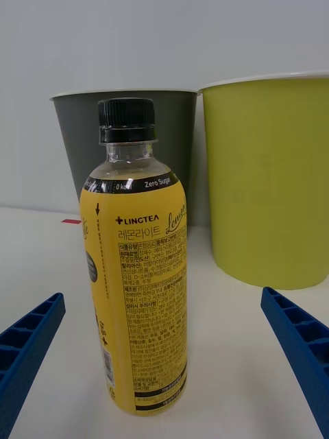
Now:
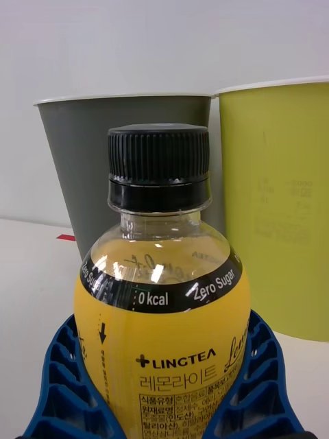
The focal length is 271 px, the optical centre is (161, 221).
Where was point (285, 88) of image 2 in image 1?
[249, 84]
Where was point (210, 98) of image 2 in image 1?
[195, 94]
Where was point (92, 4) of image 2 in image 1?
[96, 12]
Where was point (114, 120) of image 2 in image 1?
hidden
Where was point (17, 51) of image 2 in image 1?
[27, 53]
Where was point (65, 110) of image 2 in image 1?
[75, 102]
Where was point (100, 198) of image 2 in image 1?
hidden
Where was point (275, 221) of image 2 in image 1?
[247, 192]
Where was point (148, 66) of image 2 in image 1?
[144, 67]
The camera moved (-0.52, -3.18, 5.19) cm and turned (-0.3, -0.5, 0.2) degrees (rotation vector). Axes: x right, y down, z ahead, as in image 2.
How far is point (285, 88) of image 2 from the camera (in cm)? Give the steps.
Same point in image 1: (249, 84)
Lens distortion: small
Without the rotation = (249, 84) rotated by (0.3, 0.5, -0.2) degrees = (251, 82)
Disparity in x = 251 − 285 = -34 px
Pixels from centre = 251 − 161 = 90 px
Depth = (focal length × move right − pixels from centre × move ahead) ÷ disparity = (271 × (-0.52) − 90 × 5.19) ÷ (-34) = (-140.92 − 467.1) ÷ (-34) = -608.02 ÷ (-34) = 17.9 cm
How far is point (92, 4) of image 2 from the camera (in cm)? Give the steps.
Same point in image 1: (96, 12)
Lens distortion: too large to triangulate
Estimated depth ≈ 38.6 cm
